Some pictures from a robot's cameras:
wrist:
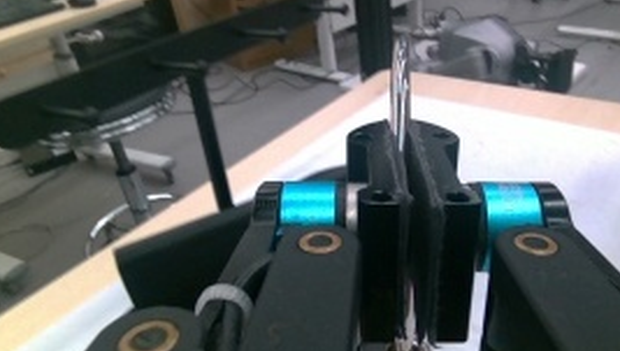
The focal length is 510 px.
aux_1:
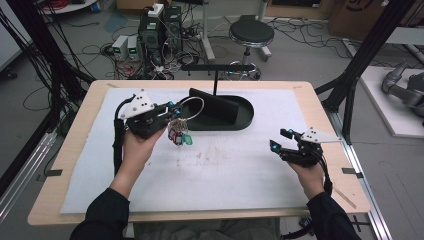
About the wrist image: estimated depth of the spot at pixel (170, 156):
6.4 feet
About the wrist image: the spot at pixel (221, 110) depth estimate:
7.5 feet
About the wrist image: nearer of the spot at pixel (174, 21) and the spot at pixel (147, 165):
The spot at pixel (147, 165)
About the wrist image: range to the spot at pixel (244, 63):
8.8 feet
